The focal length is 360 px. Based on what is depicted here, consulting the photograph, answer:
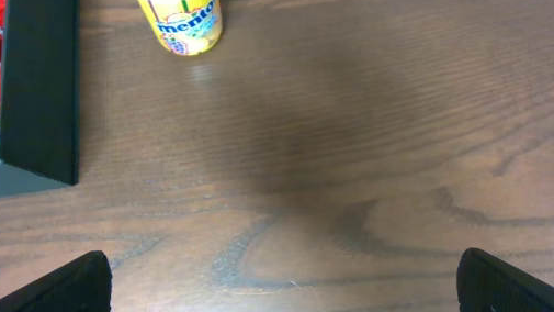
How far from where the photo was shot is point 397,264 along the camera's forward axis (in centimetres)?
25.8

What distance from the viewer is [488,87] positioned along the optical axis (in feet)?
0.97

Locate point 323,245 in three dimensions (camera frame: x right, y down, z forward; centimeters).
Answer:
(3.4, 6.5, 26.0)

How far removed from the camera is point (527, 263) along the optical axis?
260mm

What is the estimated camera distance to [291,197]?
26.9cm

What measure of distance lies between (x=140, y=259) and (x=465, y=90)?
28.8cm

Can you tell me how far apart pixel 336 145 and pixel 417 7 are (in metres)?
0.15

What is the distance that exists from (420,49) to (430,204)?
0.13 metres

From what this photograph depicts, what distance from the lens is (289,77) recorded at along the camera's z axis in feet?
0.97

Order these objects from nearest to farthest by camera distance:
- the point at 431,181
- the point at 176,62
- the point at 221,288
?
1. the point at 221,288
2. the point at 431,181
3. the point at 176,62

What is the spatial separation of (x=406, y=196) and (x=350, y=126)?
0.07m

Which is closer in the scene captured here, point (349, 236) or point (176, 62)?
point (349, 236)

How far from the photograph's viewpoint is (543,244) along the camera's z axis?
10.36 inches

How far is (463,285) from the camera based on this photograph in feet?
0.30

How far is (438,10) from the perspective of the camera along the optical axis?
31.4 cm

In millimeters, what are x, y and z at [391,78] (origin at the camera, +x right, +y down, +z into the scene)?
(96, -65, 296)

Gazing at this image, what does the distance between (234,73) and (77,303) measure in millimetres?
234

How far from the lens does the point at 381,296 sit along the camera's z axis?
0.25 m

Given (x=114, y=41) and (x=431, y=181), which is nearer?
(x=431, y=181)

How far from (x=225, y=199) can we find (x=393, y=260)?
130 mm

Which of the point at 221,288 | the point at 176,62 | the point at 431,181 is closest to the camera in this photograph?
the point at 221,288

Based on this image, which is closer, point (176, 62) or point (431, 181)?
point (431, 181)

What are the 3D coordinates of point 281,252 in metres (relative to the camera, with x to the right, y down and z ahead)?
(0.003, 0.069, 0.258)
